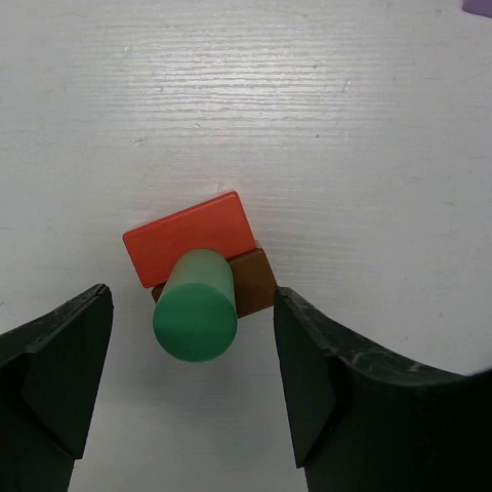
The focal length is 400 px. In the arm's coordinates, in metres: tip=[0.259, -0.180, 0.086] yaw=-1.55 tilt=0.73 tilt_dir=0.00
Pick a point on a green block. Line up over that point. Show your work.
Green block: pixel (196, 320)
Spot straight below the gripper: (191, 295)
Gap right in the image ≈ 0.003 m
Gap up in the image ≈ -0.005 m
Image right, in the arm's axes = (cos(yaw), sin(yaw)) = (cos(-1.55), sin(-1.55)) = (0.021, -1.000)
Image up, in the arm's axes = (-sin(yaw), cos(yaw)) = (1.000, 0.021)
Move = gap right * image right + gap up * image up = 0.003 * (0.021, -1.000) + (-0.005) * (1.000, 0.021) = (-0.005, -0.003) m
Goal = tip + move = (0.259, -0.180) + (-0.005, -0.003) = (0.254, -0.183) m
Distance to move = sqrt((-0.005)^2 + (-0.003)^2) = 0.006 m
Lined up to begin with (within 0.02 m)? 0.006 < 0.02, so yes
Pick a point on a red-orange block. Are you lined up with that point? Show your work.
Red-orange block: pixel (214, 224)
Spot straight below the gripper: (191, 295)
Gap right in the image ≈ 0.010 m
Gap up in the image ≈ 0.022 m
Image right, in the arm's axes = (cos(yaw), sin(yaw)) = (cos(-1.55), sin(-1.55)) = (0.021, -1.000)
Image up, in the arm's axes = (-sin(yaw), cos(yaw)) = (1.000, 0.021)
Move = gap right * image right + gap up * image up = 0.010 * (0.021, -1.000) + 0.022 * (1.000, 0.021) = (0.022, -0.010) m
Goal = tip + move = (0.259, -0.180) + (0.022, -0.010) = (0.281, -0.190) m
Distance to move = sqrt(0.022^2 + (-0.010)^2) = 0.024 m
Lined up (within 0.02 m)? 0.024 >= 0.02, so no
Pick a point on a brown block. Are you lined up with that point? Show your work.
Brown block: pixel (255, 284)
Spot straight below the gripper: (191, 295)
Gap right in the image ≈ 0.031 m
Gap up in the image ≈ -0.008 m (as if seen from straight overhead; perspective puts the point's pixel above the landing spot)
Image right, in the arm's axes = (cos(yaw), sin(yaw)) = (cos(-1.55), sin(-1.55)) = (0.021, -1.000)
Image up, in the arm's axes = (-sin(yaw), cos(yaw)) = (1.000, 0.021)
Move = gap right * image right + gap up * image up = 0.031 * (0.021, -1.000) + (-0.008) * (1.000, 0.021) = (-0.007, -0.031) m
Goal = tip + move = (0.259, -0.180) + (-0.007, -0.031) = (0.252, -0.211) m
Distance to move = sqrt((-0.007)^2 + (-0.031)^2) = 0.032 m
Lined up (within 0.02 m)? 0.032 >= 0.02, so no
